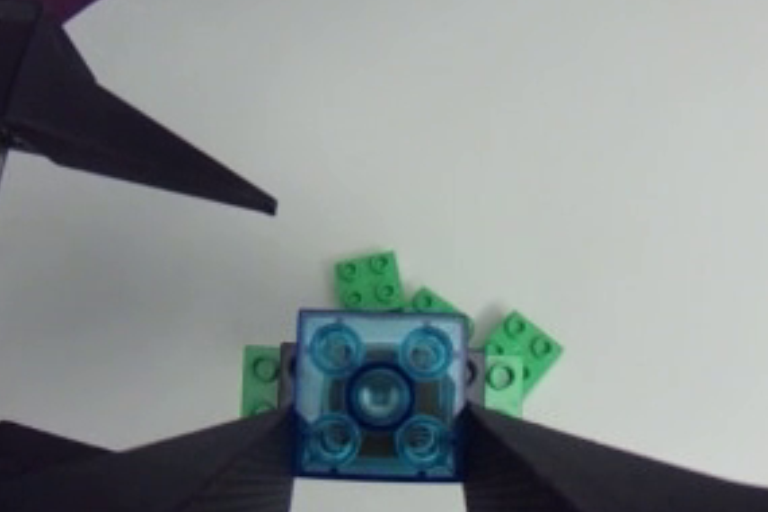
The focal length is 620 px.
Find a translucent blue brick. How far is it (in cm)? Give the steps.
Pixel: (375, 357)
Endpoints: (294, 393), (464, 397)
Size in the image = √((464 − 294)² + (397 − 393)²) = 170 px
True size ≈ 3.0 cm
Distance = focal length × true size / size in the image = 620 × 3.0 / 170 = 10.9 cm
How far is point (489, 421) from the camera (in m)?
0.09
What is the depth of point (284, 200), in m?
0.36
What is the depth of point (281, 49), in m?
0.42
